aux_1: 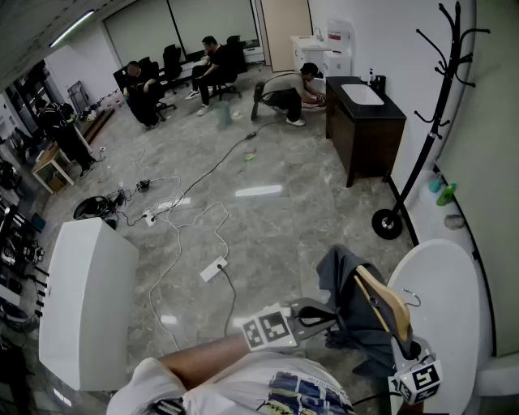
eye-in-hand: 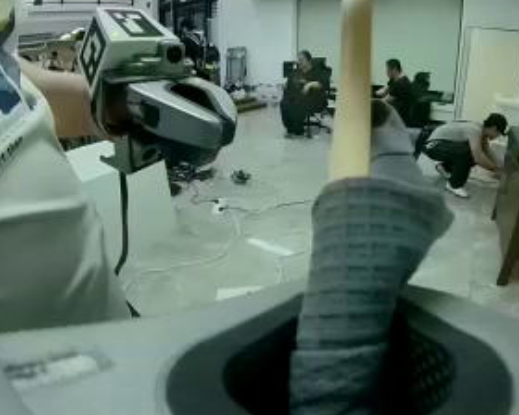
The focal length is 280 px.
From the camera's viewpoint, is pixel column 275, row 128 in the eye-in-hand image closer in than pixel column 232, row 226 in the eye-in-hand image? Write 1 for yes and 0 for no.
0

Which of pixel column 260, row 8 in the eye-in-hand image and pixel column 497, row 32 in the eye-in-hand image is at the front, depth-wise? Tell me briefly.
Pixel column 497, row 32 in the eye-in-hand image is closest.

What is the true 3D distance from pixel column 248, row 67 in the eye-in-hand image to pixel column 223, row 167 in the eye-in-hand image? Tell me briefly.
It's about 3.57 metres.

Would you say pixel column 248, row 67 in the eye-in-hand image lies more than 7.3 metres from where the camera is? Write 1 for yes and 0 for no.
0

